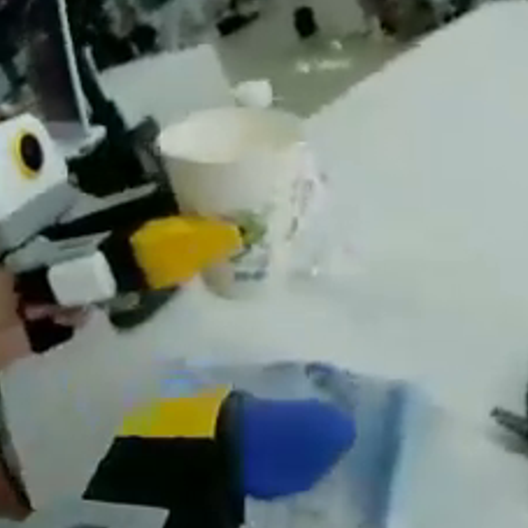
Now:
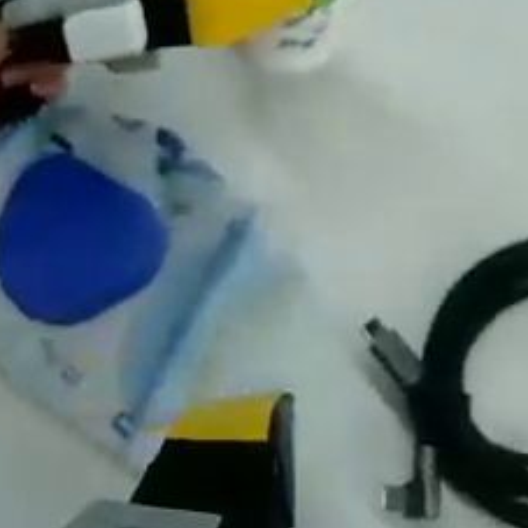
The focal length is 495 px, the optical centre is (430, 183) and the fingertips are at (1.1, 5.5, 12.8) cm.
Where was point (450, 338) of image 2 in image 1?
out of view
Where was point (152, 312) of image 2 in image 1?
[360, 457]
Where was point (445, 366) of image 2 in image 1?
out of view
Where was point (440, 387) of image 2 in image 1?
out of view
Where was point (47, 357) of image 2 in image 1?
[297, 511]
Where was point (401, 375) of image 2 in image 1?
[521, 430]
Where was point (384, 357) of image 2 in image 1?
[508, 424]
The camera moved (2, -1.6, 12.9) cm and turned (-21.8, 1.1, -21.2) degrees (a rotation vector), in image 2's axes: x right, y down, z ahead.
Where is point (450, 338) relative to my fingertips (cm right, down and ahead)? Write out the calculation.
Match in image 1: out of view, so can't triangulate
Depth: about 15.5 cm
Right of the camera = (x - centre x) * depth / focal length = (450 - 430) * 15.5 / 495 = 0.6 cm
Down from the camera = (y - centre y) * depth / focal length = (338 - 183) * 15.5 / 495 = 4.9 cm
Offset = (right, down, depth) - fingertips = (0.6, 4.9, 15.5) - (1.1, 5.5, 12.8) = (-0.5, -0.6, 2.7) cm
Would closing now pinch that exact spot? no
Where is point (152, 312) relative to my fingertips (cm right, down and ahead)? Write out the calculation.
Match in image 1: (360, 457)
Lens distortion: too large to triangulate
Depth: about 15.3 cm
Right of the camera: about -10.0 cm
Down from the camera: about 4.7 cm
Offset = (right, down, depth) - fingertips = (-10.0, 4.7, 15.3) - (1.1, 5.5, 12.8) = (-11.1, -0.8, 2.5) cm
Would closing now pinch that exact spot? no
